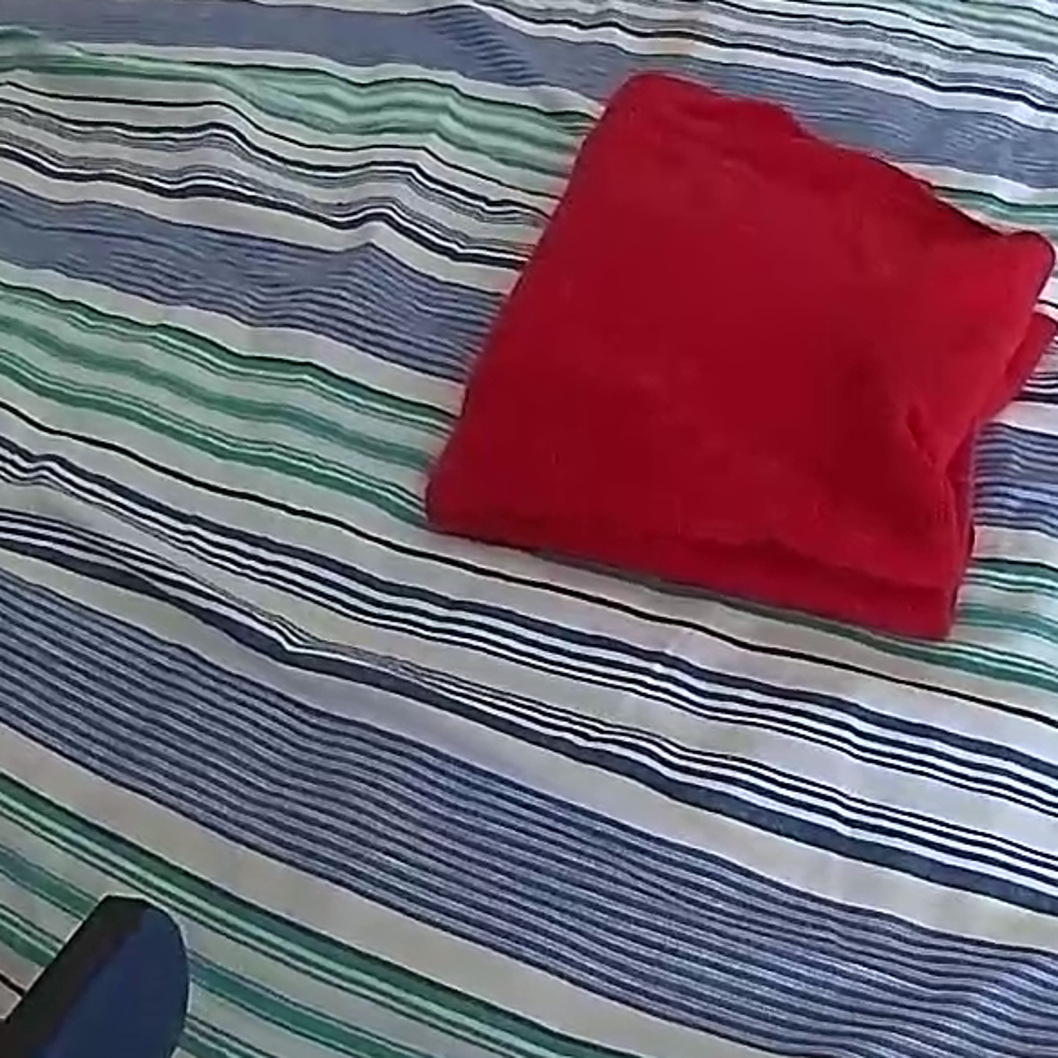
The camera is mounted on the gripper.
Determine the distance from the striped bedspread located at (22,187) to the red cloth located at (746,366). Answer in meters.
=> Measured in 3D, the distance from the striped bedspread located at (22,187) to the red cloth located at (746,366) is 0.370 m.
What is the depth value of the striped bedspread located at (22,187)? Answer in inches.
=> The striped bedspread located at (22,187) lies at roughly 18.1 in from the camera.
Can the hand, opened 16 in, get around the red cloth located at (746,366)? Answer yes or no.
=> Yes.
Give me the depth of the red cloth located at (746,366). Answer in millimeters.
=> Along the camera's viewing axis, the red cloth located at (746,366) is 379 mm out.
